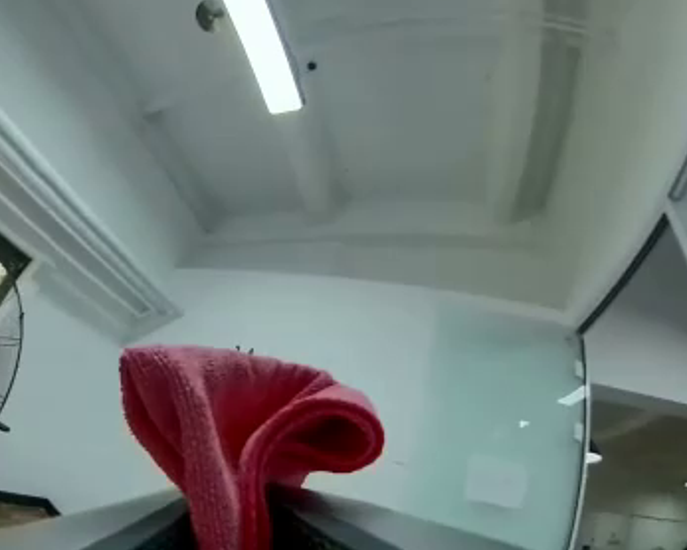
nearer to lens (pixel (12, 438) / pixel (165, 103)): pixel (12, 438)
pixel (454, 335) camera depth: 5.8 feet
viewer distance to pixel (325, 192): 8.5 feet
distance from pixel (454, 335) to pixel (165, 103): 8.7 feet
